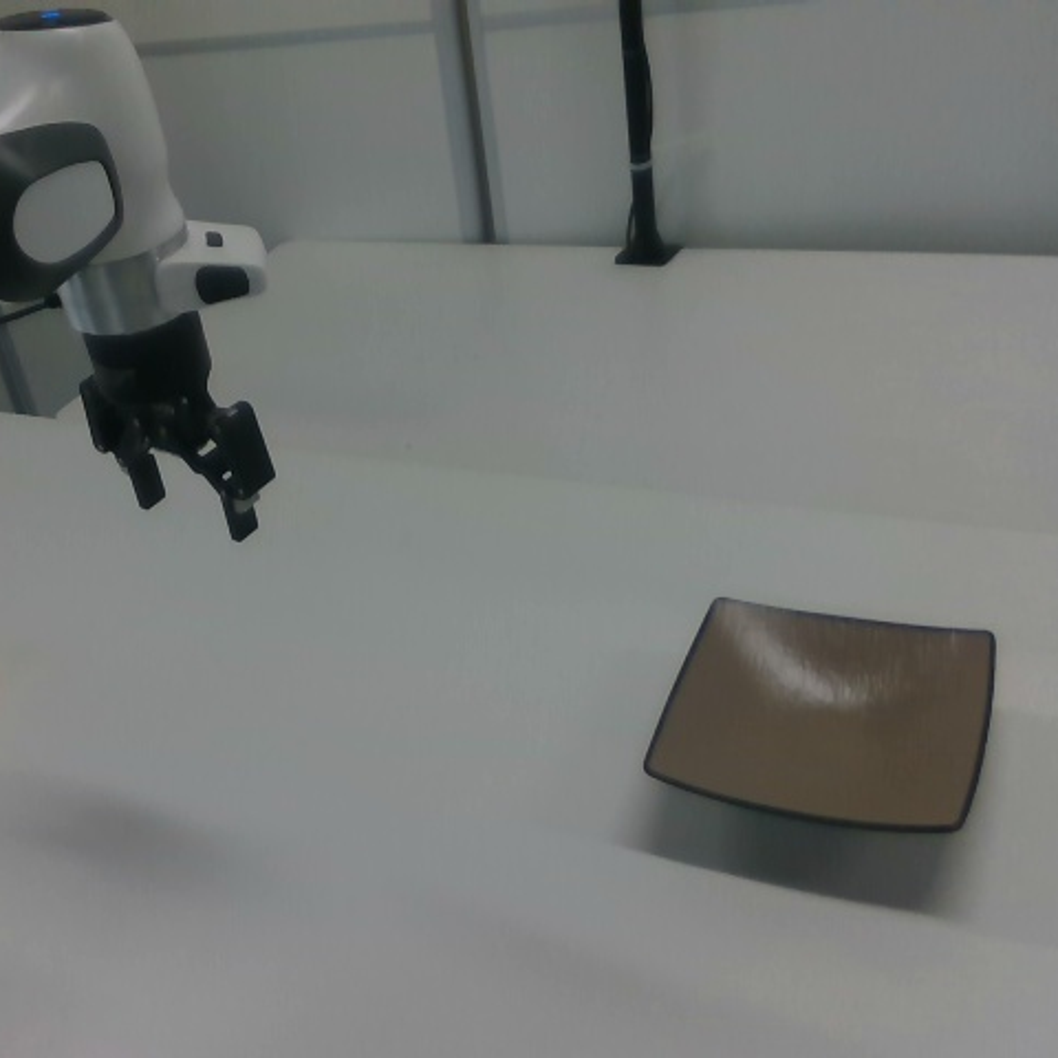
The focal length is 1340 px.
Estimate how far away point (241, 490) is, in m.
0.87
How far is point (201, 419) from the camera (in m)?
0.87
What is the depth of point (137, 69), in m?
0.77
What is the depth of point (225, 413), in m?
0.85
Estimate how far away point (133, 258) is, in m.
0.79
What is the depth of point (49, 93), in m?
0.72
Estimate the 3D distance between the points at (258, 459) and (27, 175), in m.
0.25
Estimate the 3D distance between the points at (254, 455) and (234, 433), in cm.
2.9
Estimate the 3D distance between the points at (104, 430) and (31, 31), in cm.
29.5
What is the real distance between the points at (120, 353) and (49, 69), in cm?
17.9
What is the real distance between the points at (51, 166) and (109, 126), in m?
0.06
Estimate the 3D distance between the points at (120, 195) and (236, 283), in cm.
9.1
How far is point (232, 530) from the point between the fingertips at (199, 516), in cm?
4.9
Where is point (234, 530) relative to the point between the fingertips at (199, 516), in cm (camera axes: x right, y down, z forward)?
2.9, 0.9, -4.1
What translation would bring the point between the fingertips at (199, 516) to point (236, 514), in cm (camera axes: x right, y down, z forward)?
3.1, -0.1, -4.5
